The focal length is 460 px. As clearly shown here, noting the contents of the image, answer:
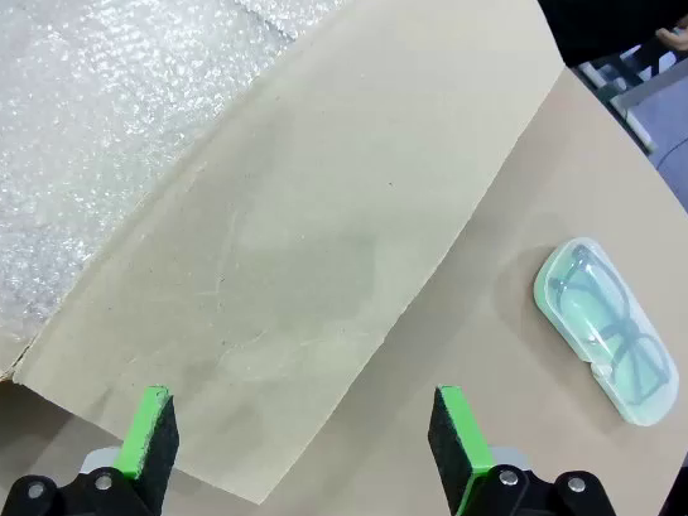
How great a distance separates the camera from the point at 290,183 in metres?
0.17

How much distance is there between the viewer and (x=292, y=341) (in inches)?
7.32

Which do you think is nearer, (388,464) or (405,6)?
(405,6)

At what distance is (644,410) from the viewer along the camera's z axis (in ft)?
0.91

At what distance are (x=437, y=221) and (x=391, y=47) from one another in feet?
0.29

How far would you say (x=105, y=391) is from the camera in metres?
0.14

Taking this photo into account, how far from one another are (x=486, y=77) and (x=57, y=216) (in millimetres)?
246

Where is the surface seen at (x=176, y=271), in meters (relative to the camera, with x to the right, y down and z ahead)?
(-0.057, 0.004, 0.148)

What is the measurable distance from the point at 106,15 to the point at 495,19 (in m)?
0.24

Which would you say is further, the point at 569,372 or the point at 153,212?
the point at 569,372

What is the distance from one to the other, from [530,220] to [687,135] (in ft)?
7.16

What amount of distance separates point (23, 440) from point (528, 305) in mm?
323

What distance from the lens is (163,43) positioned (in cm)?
24.1

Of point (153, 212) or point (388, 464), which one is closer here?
point (153, 212)

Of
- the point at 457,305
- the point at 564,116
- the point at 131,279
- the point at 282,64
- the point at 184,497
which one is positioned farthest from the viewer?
the point at 564,116

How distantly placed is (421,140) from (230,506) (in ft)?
0.71

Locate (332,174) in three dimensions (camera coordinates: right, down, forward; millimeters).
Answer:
(-5, -34, 182)

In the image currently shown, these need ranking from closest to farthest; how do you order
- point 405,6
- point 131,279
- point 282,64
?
point 131,279 < point 282,64 < point 405,6

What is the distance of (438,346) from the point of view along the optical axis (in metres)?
0.27

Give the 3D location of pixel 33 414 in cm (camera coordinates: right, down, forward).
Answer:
(-17.0, 8.4, 19.9)

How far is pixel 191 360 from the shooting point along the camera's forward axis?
158 mm

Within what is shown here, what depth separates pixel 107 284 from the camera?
134 millimetres

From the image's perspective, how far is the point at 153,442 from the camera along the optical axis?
10.5 cm
